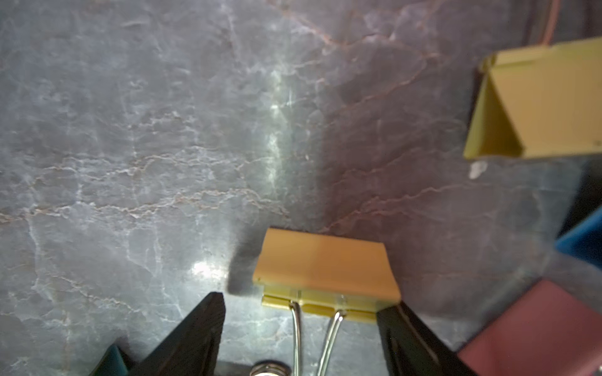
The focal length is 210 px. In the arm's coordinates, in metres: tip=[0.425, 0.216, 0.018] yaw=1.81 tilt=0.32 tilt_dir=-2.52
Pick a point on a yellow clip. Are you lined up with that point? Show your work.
Yellow clip: at (326, 263)
Spot straight below the gripper: (298, 305)
Gap right in the picture ≈ 0.012 m
Gap up in the picture ≈ 0.025 m
Picture right, in the arm's axes = (cos(yaw), sin(yaw)) = (cos(1.81), sin(1.81)) = (-0.237, 0.972)
Picture up, in the arm's axes = (-sin(yaw), cos(yaw)) = (-0.972, -0.237)
Move = gap right × picture right + gap up × picture up = 0.012 × (-0.237, 0.972) + 0.025 × (-0.972, -0.237) = (-0.027, 0.006) m
New position = tip + move = (0.425, 0.216) + (-0.027, 0.006) = (0.398, 0.222) m
Length of the move = √((-0.027)² + 0.006²) = 0.028 m
Lined up (within 0.02 m)? 0.028 ≥ 0.02, so no
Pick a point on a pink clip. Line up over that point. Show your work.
Pink clip: at (537, 332)
Spot straight below the gripper: (298, 305)
Gap right in the picture ≈ 0.096 m
Gap up in the picture ≈ -0.001 m
Picture right, in the arm's axes = (cos(yaw), sin(yaw)) = (cos(1.81), sin(1.81)) = (-0.237, 0.972)
Picture up, in the arm's axes = (-sin(yaw), cos(yaw)) = (-0.972, -0.237)
Move = gap right × picture right + gap up × picture up = 0.096 × (-0.237, 0.972) + (-0.001) × (-0.972, -0.237) = (-0.022, 0.094) m
New position = tip + move = (0.425, 0.216) + (-0.022, 0.094) = (0.403, 0.310) m
Length of the move = √((-0.022)² + 0.094²) = 0.097 m
Lined up already (within 0.02 m)? 0.097 ≥ 0.02, so no
